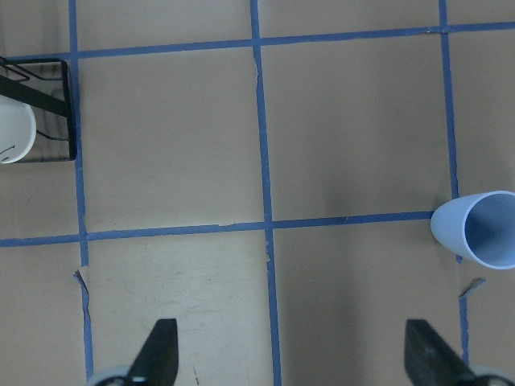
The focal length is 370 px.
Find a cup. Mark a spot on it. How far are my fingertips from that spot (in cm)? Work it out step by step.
Where the fingertips would meet: pixel (288, 328), depth ~ 16.0 cm
Cup: pixel (475, 225), depth ~ 47.1 cm
Forward = object depth - fingertip depth = 47.1 - 16.0 = 31.1 cm
Right of the fingertips ~ 26.0 cm
Down from the fingertips ~ -1.8 cm
Total distance = sqrt(forward**2 + right**2 + down**2) = sqrt(31.1**2 + 26.0**2 + (-1.8)**2) = 40.6 cm
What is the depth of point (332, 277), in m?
0.476
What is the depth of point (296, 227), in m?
0.478
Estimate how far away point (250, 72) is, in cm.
48.3
